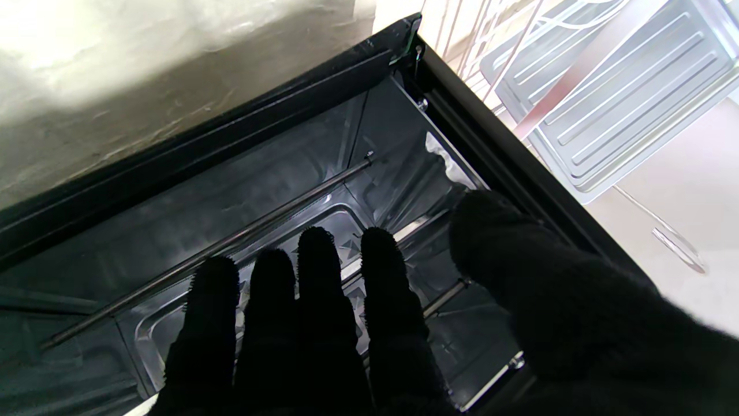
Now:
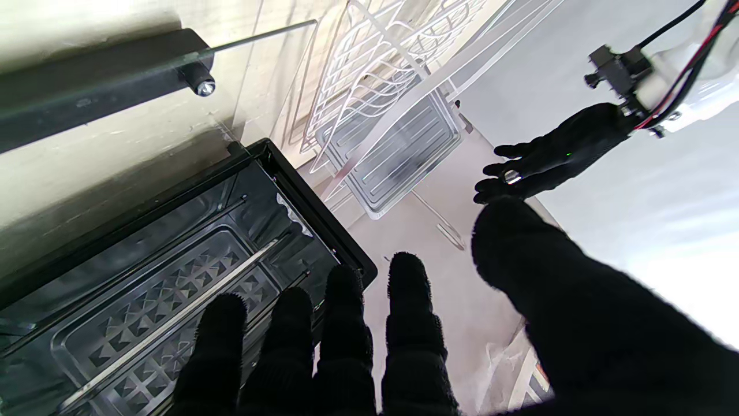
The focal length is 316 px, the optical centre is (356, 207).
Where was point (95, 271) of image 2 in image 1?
[177, 244]
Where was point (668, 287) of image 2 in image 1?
out of view
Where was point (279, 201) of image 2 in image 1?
[430, 147]
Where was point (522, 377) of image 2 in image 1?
out of view
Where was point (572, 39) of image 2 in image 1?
out of view
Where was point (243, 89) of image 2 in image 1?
out of view
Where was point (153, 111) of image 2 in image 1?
out of view
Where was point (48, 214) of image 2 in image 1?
[58, 132]
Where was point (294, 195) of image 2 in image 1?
[461, 132]
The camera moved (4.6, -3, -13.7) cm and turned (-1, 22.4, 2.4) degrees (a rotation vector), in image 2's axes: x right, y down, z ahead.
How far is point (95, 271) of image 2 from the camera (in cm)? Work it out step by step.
Match in image 1: (177, 244)
Lens distortion: small
Without the rotation = (177, 244) rotated by (1, -22.4, -2.4) degrees = (-44, 266)
Parallax in x = -44 - 95 = -139 px
Pixels from centre = -44 - 356 = -400 px
Depth = (focal length × move right - pixels from centre × move ahead) / parallax = (316 × 4.6 - (-400) × (-13.7)) / (-139) = (1453.6 - 5480) / (-139) = -4026.4 / (-139) = 29.0 cm
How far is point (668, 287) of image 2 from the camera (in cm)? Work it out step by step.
Match in image 1: out of view, so can't triangulate
Estimated depth ≈ 87.8 cm
